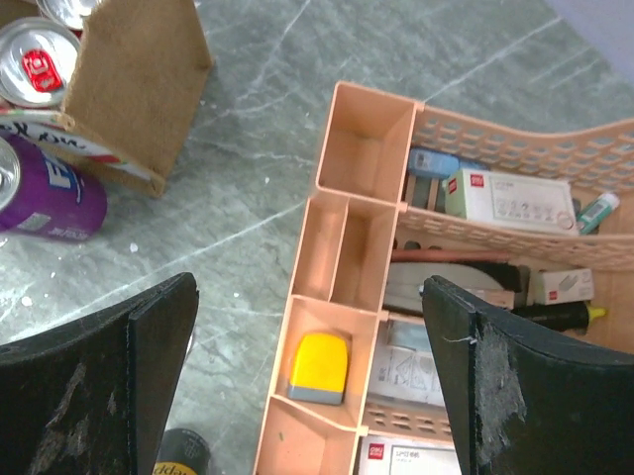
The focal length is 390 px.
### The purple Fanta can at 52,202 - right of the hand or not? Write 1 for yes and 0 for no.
0

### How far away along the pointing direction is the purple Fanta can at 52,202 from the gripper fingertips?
Roughly 3.7 inches.

